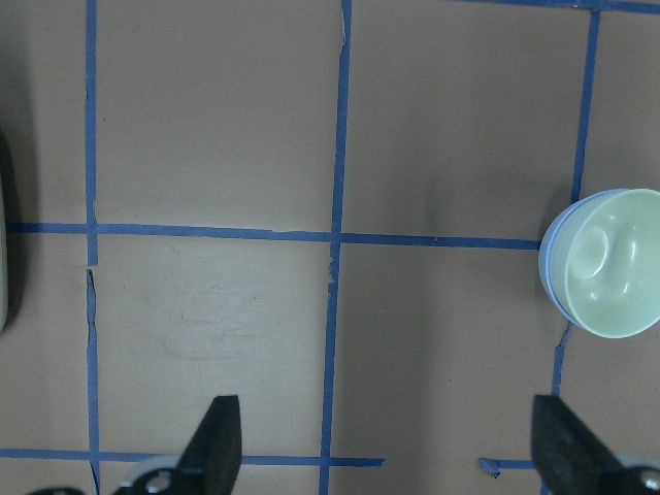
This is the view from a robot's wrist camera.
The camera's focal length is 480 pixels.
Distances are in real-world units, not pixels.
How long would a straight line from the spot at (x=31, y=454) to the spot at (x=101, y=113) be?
0.366 m.
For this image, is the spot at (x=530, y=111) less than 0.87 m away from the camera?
Yes.
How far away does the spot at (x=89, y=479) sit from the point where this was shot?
0.515 m.
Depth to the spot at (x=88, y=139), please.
0.465 m.
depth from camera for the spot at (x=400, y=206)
0.484 m.
